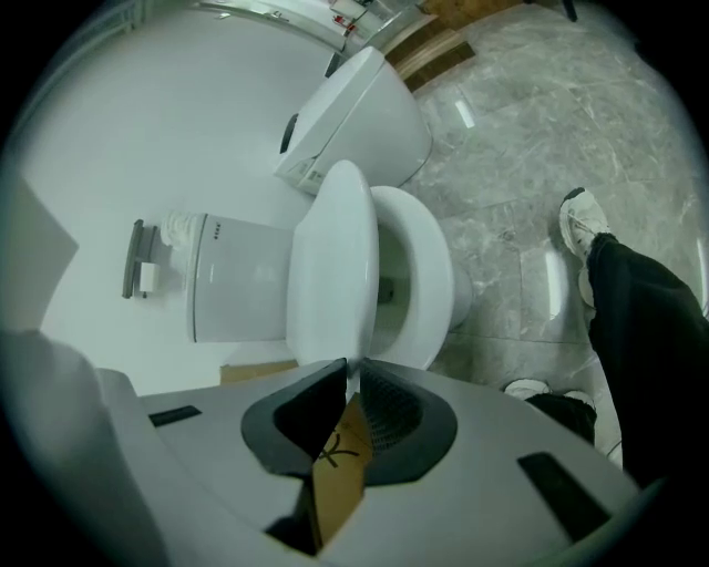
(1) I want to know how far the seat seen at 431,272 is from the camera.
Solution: 6.4 in.
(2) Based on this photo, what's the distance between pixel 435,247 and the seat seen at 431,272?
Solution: 1.1 in.
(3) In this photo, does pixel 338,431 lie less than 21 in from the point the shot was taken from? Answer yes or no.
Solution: Yes.
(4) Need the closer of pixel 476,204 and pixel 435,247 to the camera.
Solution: Pixel 435,247.
